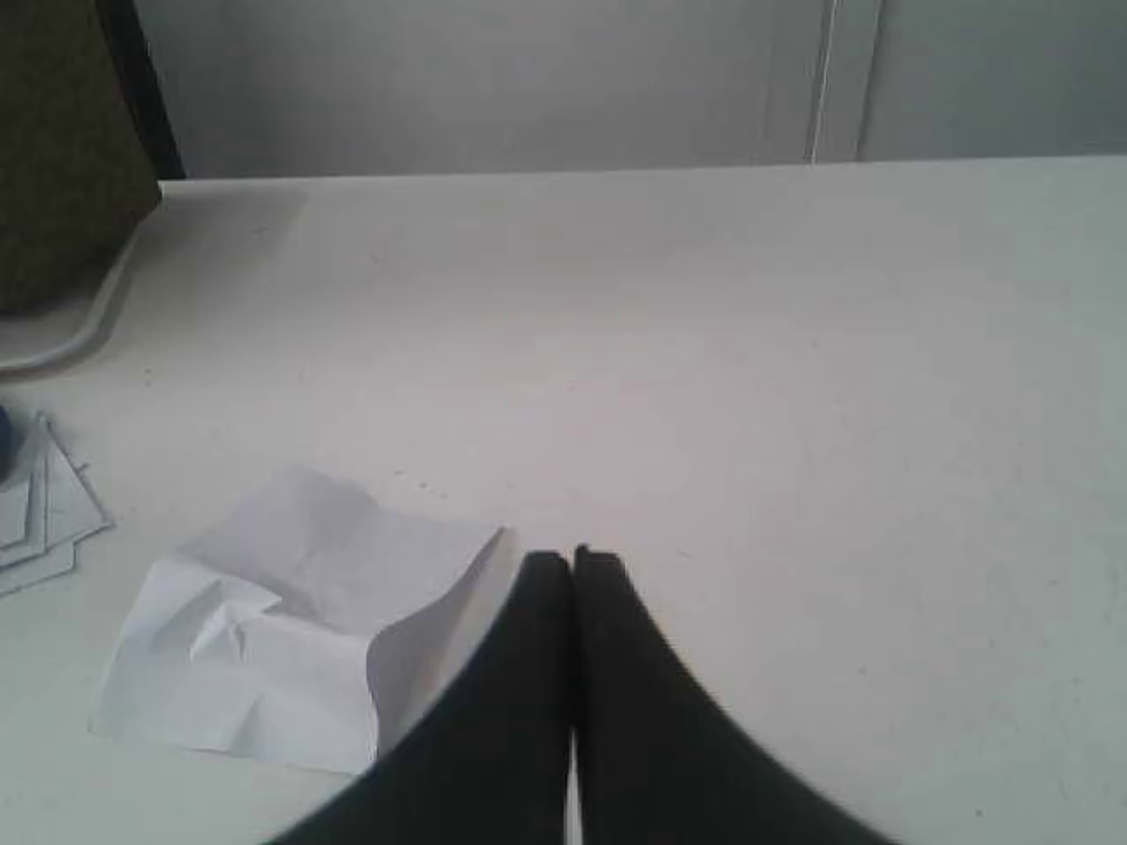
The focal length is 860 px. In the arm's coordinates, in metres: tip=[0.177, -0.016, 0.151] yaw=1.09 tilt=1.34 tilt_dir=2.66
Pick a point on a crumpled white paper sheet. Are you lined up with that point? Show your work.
Crumpled white paper sheet: pixel (282, 625)
Spot straight below the gripper: below the picture
Gap right in the picture: about -0.095 m
Gap up in the picture: about 0.120 m
Picture right, in the arm's axes = (cos(yaw), sin(yaw)) = (cos(1.09), sin(1.09)) = (0.462, 0.887)
Picture up, in the arm's axes = (-sin(yaw), cos(yaw)) = (-0.887, 0.462)
Move = gap right * picture right + gap up * picture up = -0.095 * (0.462, 0.887) + 0.120 * (-0.887, 0.462) = (-0.150, -0.029) m
Target = tip + move = (0.177, -0.016) + (-0.150, -0.029) = (0.027, -0.045) m
Distance to move = sqrt((-0.150)^2 + (-0.029)^2) = 0.153 m
Lined up (within 0.02 m)? 0.153 >= 0.02, so no
